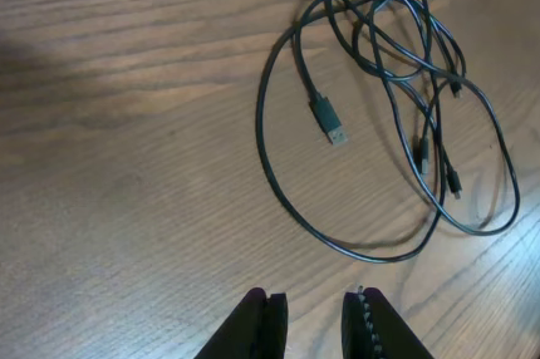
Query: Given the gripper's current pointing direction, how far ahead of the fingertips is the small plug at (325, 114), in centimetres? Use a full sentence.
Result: In the pointing direction, the distance still to close between the jaws and the small plug at (325, 114) is 25 cm.
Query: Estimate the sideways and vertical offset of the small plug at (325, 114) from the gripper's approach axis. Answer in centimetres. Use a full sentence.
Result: The sideways and vertical offset from the gripper's axis to the small plug at (325, 114) is 1 cm right and 4 cm down.
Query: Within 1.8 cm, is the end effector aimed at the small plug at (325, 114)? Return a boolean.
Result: False
